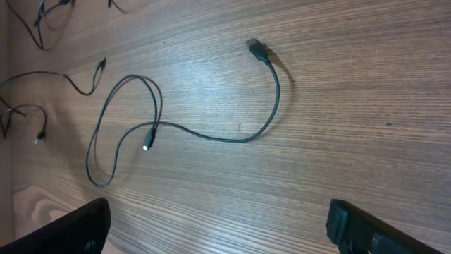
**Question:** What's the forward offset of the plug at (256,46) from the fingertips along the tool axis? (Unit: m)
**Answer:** roughly 0.242 m

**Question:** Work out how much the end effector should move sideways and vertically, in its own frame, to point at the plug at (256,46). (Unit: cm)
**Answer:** right by 4.1 cm and up by 4.3 cm

